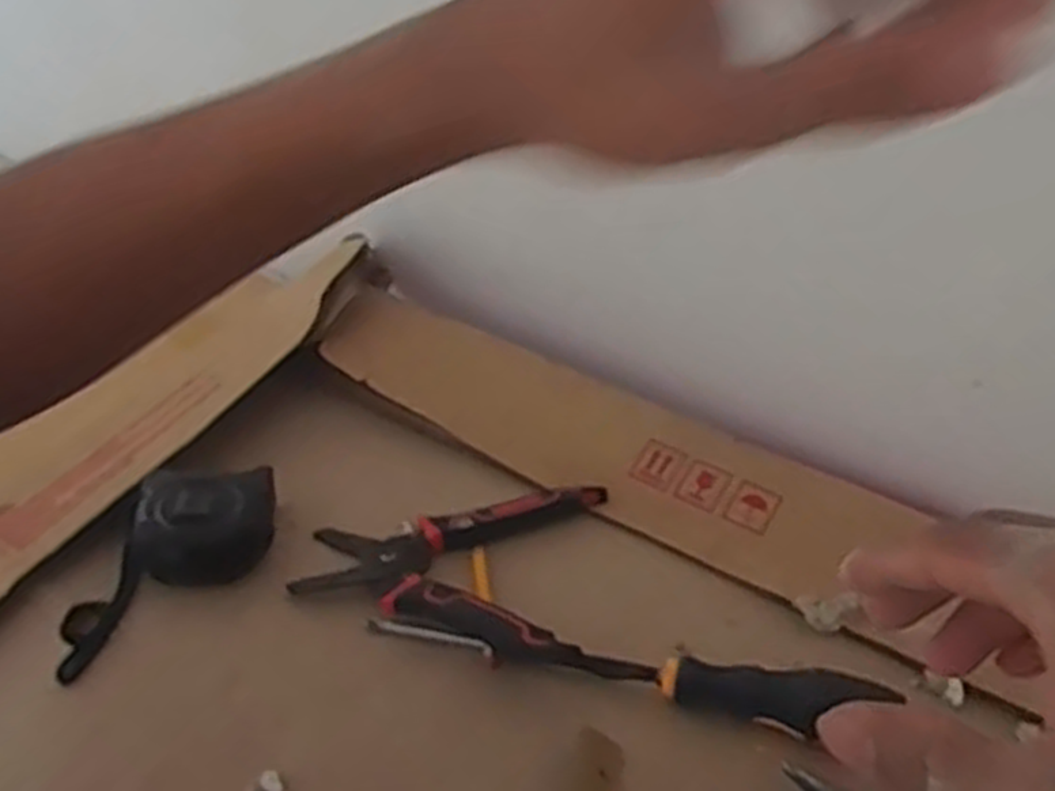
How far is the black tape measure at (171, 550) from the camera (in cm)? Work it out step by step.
Edges: (60, 626), (275, 492)
True size across the view ≈ 13.1 cm
Size in the image = √((275 − 60)² + (626 − 492)²) = 253 px
Focal length ≈ 1070 px
Depth = focal length × true size / size in the image = 1070 × 13.1 / 253 = 55.4 cm
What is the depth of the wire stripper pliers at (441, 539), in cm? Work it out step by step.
Edges: (326, 545), (607, 497)
True size across the view ≈ 14.9 cm
Size in the image = √((607 − 326)² + (545 − 497)²) = 285 px
Depth = focal length × true size / size in the image = 1070 × 14.9 / 285 = 55.9 cm
